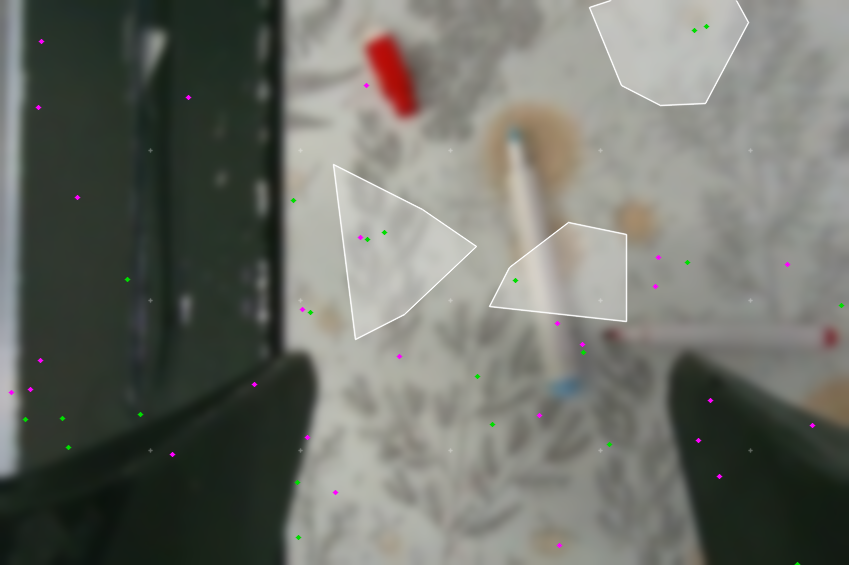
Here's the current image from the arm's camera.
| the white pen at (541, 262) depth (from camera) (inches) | 10.6 |
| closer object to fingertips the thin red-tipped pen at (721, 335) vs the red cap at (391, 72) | thin red-tipped pen |
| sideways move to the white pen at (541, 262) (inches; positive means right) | +0.8 |
